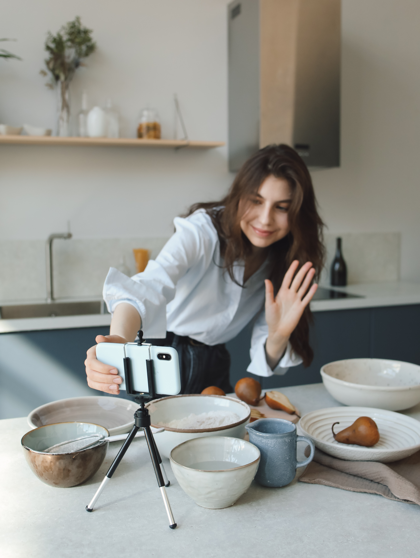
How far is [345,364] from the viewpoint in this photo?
1314 millimetres

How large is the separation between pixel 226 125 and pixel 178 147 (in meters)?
0.35

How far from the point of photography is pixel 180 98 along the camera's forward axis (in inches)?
108

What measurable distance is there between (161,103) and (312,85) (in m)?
0.82

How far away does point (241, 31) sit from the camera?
264 cm

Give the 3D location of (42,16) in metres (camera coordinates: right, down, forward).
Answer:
(-0.84, -1.32, 2.46)

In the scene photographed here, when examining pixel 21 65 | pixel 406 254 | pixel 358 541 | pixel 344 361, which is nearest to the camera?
pixel 358 541

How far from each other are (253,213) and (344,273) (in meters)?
1.86

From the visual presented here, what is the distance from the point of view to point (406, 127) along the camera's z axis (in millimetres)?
3324

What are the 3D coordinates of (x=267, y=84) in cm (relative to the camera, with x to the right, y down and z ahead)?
(29, -98, 247)

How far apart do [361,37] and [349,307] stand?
1.78 metres

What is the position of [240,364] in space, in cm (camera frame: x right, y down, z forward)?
(15, 42, 239)

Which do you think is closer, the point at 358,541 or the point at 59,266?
the point at 358,541

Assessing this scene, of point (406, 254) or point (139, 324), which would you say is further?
point (406, 254)

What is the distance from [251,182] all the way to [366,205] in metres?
2.13

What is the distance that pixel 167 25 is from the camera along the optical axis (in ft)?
8.84

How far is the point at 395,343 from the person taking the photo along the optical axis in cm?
272

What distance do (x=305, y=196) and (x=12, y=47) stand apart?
1849mm

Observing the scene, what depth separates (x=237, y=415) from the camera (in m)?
0.92

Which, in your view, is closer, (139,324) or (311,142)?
(139,324)

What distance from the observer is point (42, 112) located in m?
2.49

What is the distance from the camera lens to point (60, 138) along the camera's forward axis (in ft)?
7.61

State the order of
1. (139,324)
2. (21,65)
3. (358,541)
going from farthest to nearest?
(21,65) → (139,324) → (358,541)
